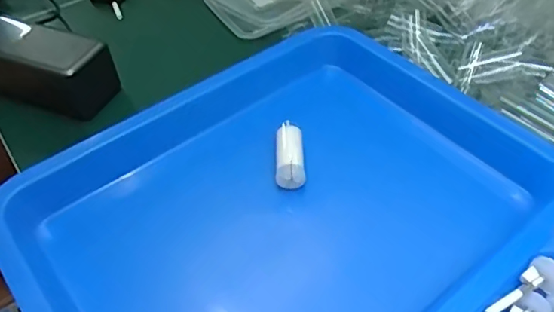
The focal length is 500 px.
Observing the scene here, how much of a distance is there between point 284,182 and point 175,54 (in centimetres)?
31.5

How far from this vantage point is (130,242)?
403 millimetres

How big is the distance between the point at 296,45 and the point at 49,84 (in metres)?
0.207

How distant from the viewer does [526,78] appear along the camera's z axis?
402 millimetres

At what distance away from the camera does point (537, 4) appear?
0.445 meters

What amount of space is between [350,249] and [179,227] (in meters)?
0.156

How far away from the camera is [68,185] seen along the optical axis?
0.362 m

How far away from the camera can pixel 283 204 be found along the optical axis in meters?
0.460

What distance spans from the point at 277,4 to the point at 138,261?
291 millimetres

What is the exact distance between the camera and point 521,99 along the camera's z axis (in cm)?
39.5

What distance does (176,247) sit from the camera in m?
0.426

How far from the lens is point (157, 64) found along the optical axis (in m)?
0.607

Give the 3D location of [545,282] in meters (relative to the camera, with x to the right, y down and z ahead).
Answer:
(0.154, 0.073, 0.286)

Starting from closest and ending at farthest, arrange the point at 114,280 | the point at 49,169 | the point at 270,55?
the point at 49,169 < the point at 114,280 < the point at 270,55

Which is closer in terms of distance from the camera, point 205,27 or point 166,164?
point 166,164

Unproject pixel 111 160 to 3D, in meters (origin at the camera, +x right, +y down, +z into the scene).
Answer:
(-0.122, 0.003, 0.375)

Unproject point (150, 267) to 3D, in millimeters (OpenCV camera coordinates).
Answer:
(-104, 91, 417)

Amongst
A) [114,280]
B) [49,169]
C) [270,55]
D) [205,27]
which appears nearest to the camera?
[49,169]

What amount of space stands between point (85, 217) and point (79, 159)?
0.044 meters

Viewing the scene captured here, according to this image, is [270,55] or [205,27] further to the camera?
[205,27]

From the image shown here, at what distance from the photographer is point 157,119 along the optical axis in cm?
38.7

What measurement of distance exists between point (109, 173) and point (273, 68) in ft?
0.529

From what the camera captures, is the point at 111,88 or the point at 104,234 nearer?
the point at 104,234
